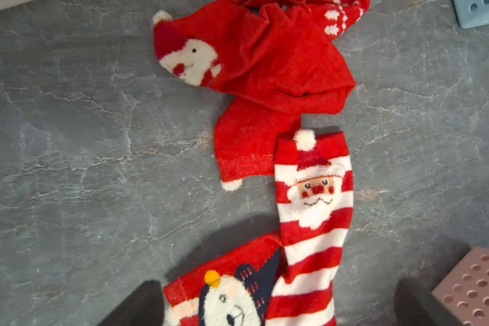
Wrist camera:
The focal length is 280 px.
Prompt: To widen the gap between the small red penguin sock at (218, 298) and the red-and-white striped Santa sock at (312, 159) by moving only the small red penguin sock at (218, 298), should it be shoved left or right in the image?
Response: left

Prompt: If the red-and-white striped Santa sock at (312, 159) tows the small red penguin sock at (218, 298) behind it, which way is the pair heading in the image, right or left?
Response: right

